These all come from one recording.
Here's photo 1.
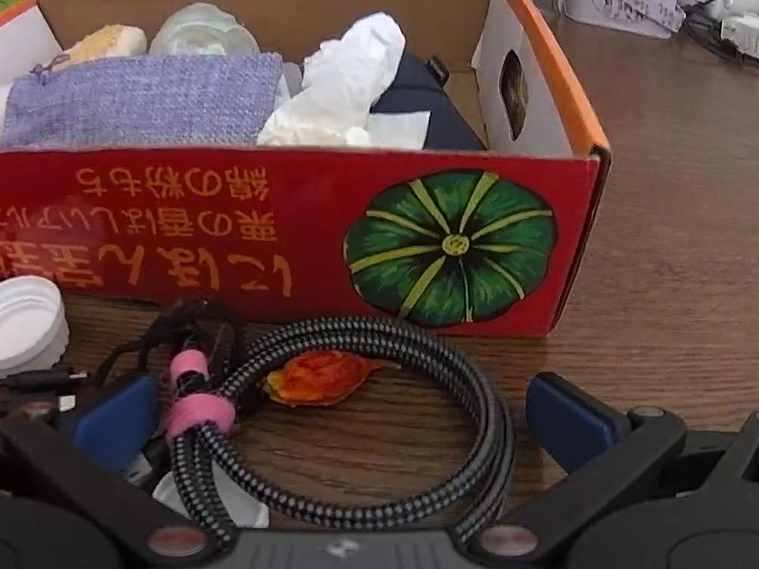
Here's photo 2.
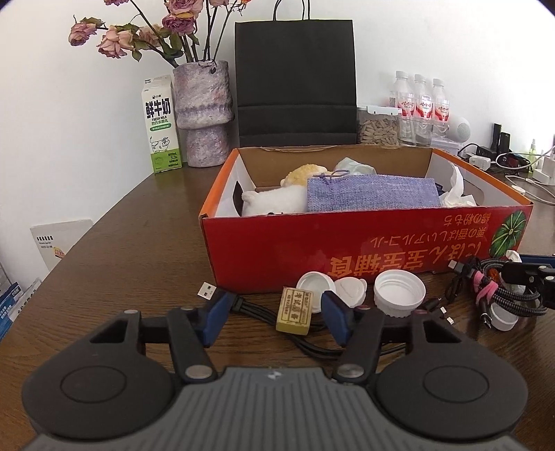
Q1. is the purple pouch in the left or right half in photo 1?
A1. left

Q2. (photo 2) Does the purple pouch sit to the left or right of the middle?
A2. right

